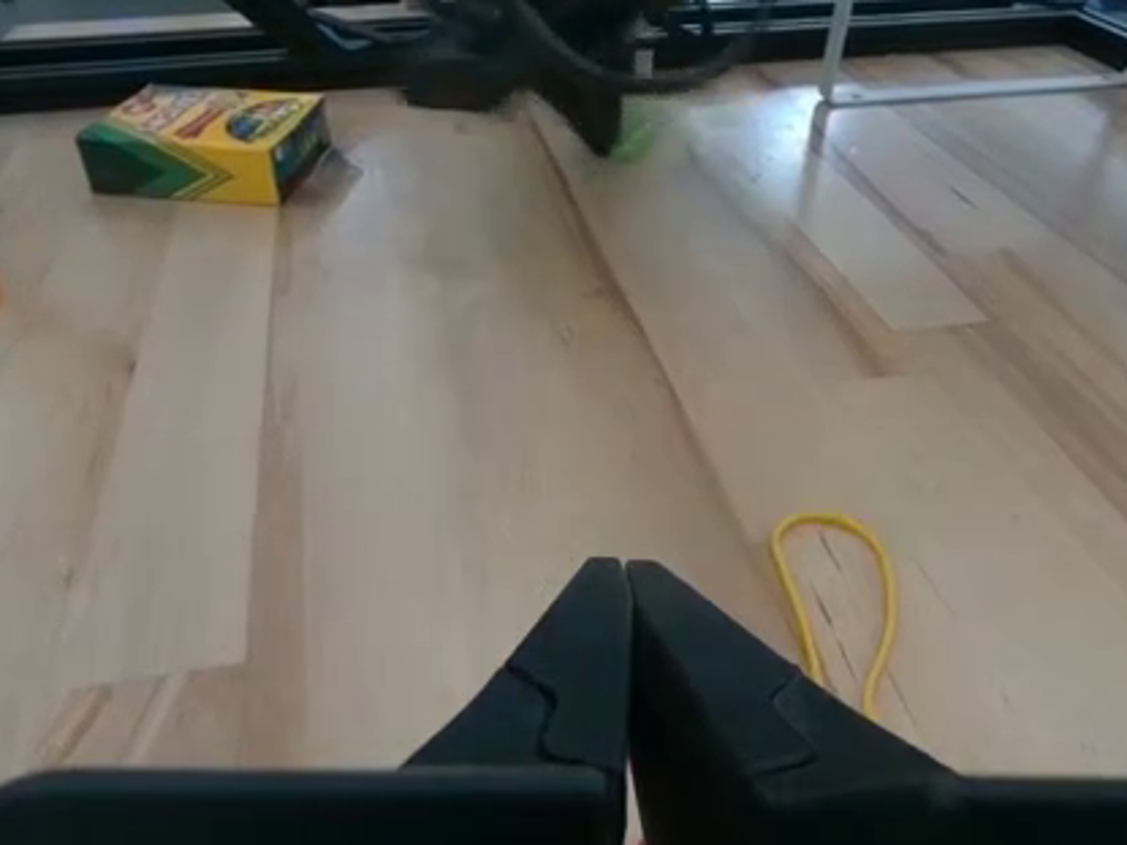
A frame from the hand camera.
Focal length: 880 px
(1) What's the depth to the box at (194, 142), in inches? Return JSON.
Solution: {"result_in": 15.8}
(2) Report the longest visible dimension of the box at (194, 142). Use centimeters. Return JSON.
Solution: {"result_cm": 11.2}
